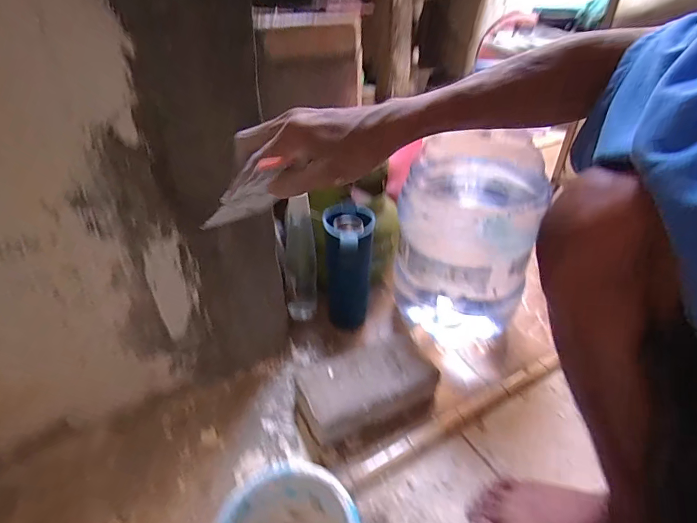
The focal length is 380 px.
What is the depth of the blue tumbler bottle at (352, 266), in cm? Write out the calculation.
Endpoints: (348, 200), (348, 330)
Actual size ≈ 24.6 cm
Size in pixels = 330 - 200 = 130 px
Distance from the camera = focal length · actual size / size in pixels = 380 · 24.6 / 130 = 71.9 cm
